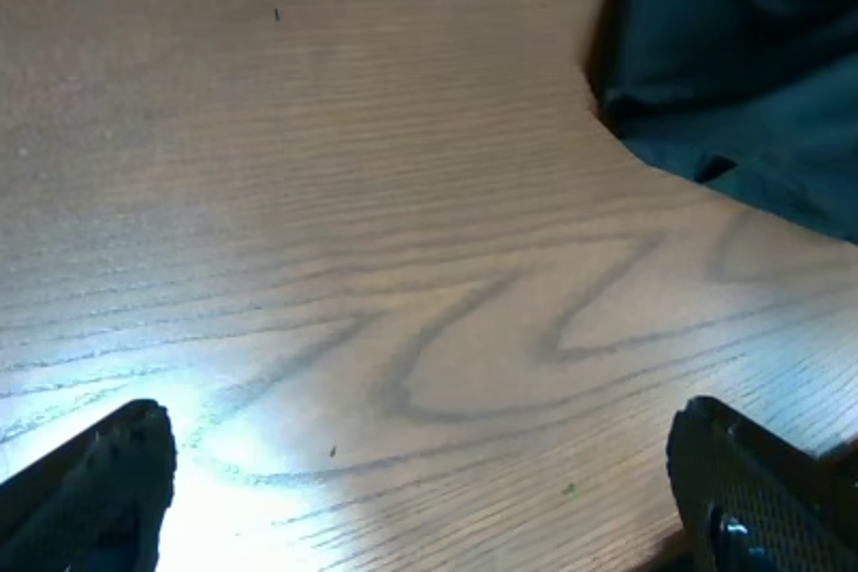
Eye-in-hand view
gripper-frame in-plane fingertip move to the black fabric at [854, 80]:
9.3 in right, then 1.6 in down.
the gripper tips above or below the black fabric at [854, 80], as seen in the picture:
Below.
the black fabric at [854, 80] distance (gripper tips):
15.0 in.
